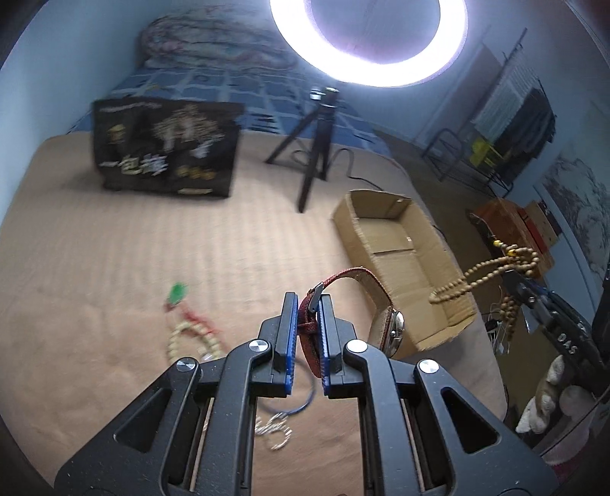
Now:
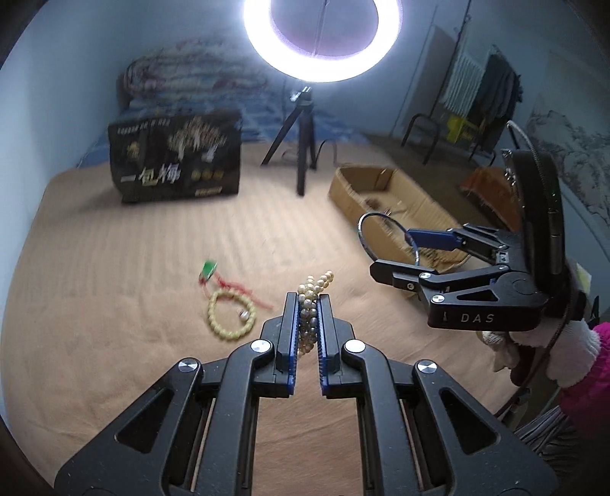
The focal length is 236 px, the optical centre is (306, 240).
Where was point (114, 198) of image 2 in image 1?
[95, 181]
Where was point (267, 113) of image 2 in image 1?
[288, 97]
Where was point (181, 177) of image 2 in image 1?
[167, 170]
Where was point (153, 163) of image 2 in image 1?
[137, 150]
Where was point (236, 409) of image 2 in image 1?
on the gripper
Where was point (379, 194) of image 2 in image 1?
[388, 225]
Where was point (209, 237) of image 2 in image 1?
[185, 251]
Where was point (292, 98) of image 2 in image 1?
[314, 96]
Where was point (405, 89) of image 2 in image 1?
[438, 100]
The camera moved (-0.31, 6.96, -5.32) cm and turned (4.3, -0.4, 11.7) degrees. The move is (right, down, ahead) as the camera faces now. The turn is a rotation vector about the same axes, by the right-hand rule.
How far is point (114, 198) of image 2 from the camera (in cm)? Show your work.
Same point in image 1: (95, 181)
Lens distortion: too large to triangulate
Depth by eye ≈ 32.6 cm
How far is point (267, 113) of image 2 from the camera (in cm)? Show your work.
Same point in image 1: (288, 97)
Lens distortion: too large to triangulate
Depth by eye ≈ 82.2 cm
